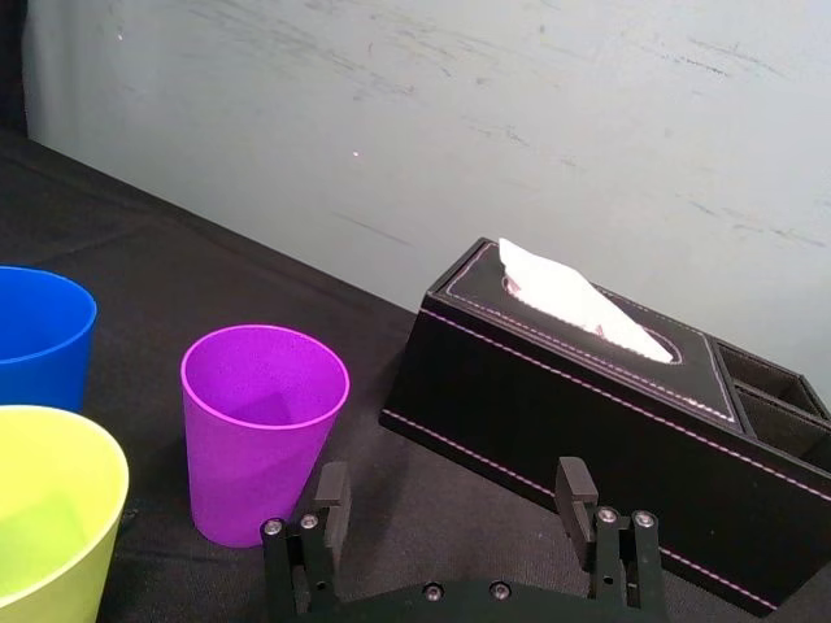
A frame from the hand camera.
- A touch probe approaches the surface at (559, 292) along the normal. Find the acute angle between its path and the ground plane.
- About 53 degrees.
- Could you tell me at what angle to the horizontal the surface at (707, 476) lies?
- About 89 degrees.
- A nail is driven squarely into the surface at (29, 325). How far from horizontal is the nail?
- About 10 degrees.
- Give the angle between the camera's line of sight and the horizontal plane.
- About 28 degrees.
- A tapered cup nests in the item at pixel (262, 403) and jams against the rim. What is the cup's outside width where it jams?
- About 59 millimeters.
